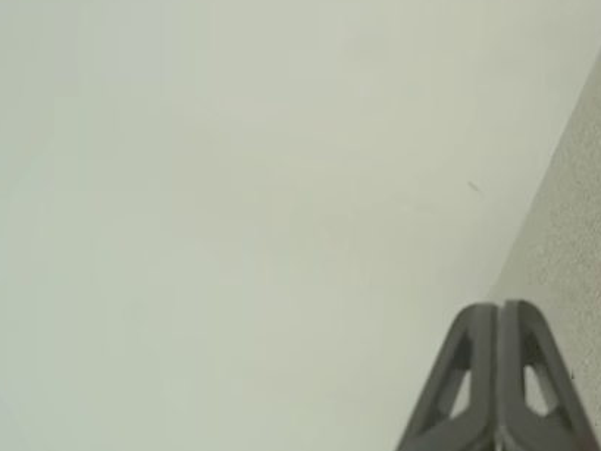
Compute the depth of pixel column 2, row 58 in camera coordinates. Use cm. About 54.1 centimetres
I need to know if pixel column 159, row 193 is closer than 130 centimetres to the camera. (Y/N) Y
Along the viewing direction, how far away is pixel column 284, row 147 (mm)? About 548 millimetres
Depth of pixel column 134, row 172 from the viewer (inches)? About 22.1 inches
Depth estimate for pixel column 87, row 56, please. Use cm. About 53.6 centimetres
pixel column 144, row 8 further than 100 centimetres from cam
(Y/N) N
